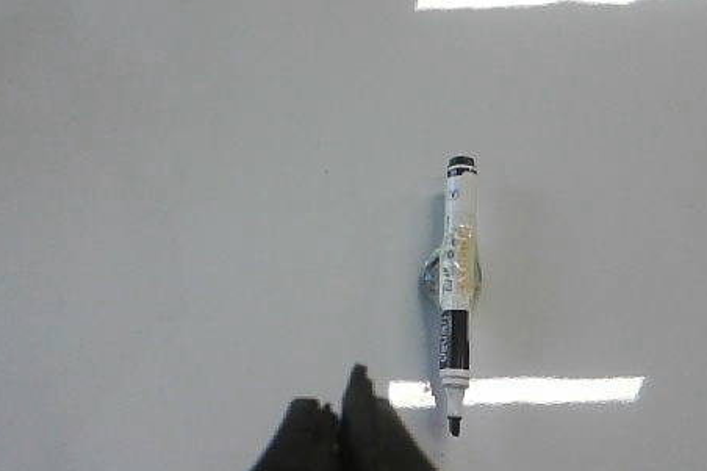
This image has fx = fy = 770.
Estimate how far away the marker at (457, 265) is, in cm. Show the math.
Actual span ≈ 13.4 cm
Edge pixels: (457, 157), (457, 434)
Apparent span = 434 - 157 = 277 px
Depth = focal length × actual span / apparent span = 770 × 13.4 / 277 = 37.2 cm
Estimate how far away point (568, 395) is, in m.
0.38
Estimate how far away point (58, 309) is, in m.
0.38
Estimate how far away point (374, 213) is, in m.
0.40
